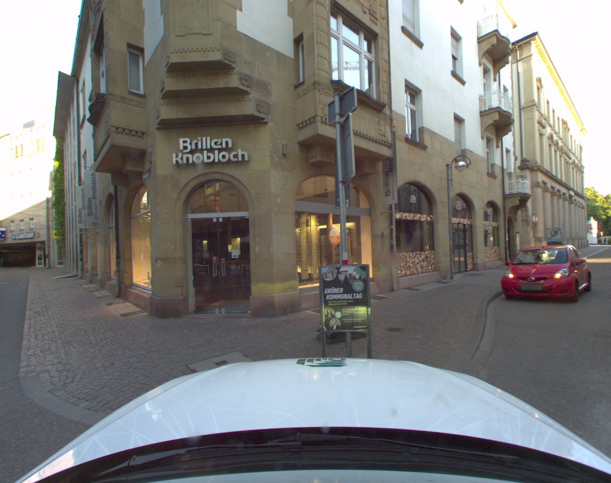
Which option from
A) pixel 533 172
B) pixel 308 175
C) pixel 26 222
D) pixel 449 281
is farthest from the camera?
pixel 26 222

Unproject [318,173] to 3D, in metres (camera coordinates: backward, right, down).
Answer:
(-7.65, 0.35, -1.70)

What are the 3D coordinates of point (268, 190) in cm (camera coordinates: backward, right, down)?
(-668, -79, -111)

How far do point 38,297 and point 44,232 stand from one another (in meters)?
32.5

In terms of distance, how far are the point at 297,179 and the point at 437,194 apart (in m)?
7.27

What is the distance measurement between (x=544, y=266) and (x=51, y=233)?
39.7 meters

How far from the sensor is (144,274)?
10.1 m

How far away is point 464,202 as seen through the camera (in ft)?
48.8

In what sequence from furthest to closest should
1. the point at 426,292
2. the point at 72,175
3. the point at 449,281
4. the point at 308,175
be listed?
the point at 72,175 → the point at 449,281 → the point at 426,292 → the point at 308,175

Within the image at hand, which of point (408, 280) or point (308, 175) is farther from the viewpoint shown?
point (408, 280)

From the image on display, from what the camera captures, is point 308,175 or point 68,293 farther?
point 68,293

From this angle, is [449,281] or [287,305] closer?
[287,305]

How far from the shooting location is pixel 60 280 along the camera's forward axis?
61.6 feet

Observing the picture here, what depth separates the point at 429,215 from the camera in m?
12.0

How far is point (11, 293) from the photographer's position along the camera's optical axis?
13.3m

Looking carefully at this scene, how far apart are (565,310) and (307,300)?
5616mm

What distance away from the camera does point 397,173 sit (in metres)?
9.99

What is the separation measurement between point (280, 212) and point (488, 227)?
1596 centimetres

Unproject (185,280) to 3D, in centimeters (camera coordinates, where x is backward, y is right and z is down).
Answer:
(-695, -269, 88)

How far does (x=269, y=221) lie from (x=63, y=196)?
3123 centimetres

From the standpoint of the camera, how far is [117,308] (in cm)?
837

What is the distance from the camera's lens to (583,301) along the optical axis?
7.14m

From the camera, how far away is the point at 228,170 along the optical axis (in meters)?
6.77
